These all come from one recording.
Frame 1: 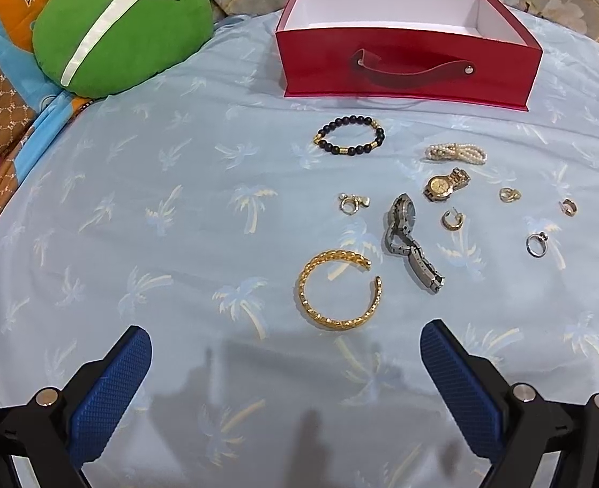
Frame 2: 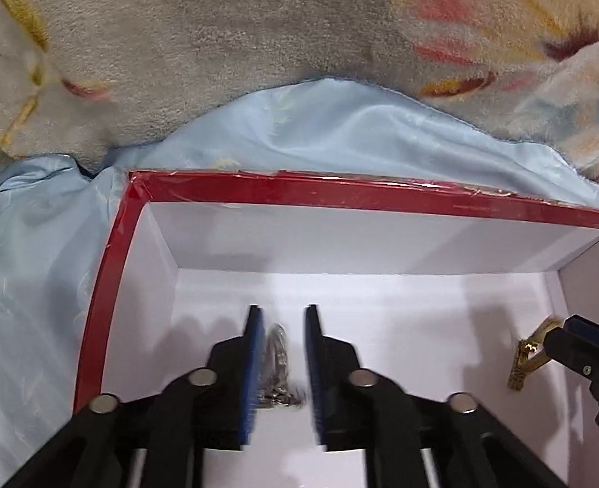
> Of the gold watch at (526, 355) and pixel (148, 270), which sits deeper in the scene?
The farther one is the gold watch at (526, 355).
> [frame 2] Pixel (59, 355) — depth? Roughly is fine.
Around 0.15 metres.
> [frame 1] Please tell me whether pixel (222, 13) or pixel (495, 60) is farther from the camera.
That would be pixel (222, 13).
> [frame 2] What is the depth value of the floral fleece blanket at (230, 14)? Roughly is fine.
The camera is 0.15 metres from the floral fleece blanket at (230, 14).
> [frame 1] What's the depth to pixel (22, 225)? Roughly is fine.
Roughly 0.32 metres.
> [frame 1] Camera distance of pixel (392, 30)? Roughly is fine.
Roughly 0.29 metres from the viewpoint.
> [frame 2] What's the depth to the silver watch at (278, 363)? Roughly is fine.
The camera is 0.17 metres from the silver watch at (278, 363).
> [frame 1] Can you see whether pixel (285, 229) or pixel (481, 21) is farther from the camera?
The more distant is pixel (481, 21).
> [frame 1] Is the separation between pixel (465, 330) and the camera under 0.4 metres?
yes
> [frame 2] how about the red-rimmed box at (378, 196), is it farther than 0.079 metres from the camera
yes
